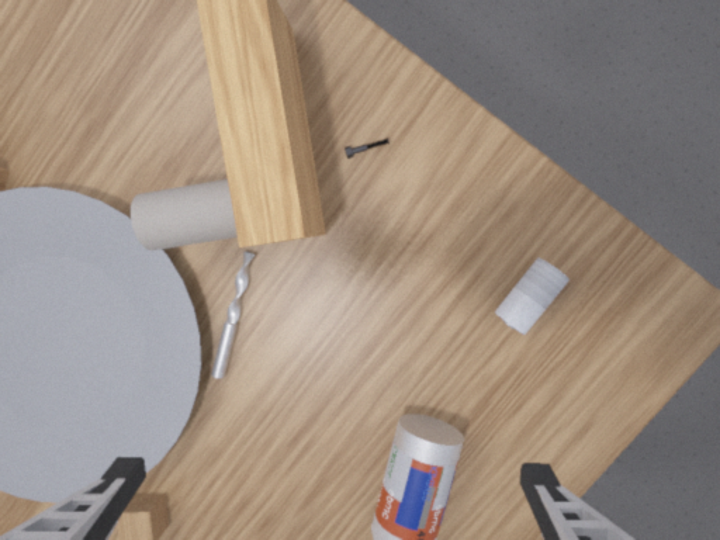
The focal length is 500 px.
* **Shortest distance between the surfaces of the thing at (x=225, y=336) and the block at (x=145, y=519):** 4.3 inches
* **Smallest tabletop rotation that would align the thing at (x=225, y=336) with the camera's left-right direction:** 75 degrees
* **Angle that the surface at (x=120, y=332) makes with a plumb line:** 90 degrees
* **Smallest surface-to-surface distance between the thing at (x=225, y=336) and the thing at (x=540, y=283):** 7.2 inches
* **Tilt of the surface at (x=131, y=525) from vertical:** 90 degrees
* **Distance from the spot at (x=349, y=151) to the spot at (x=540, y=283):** 6.5 inches
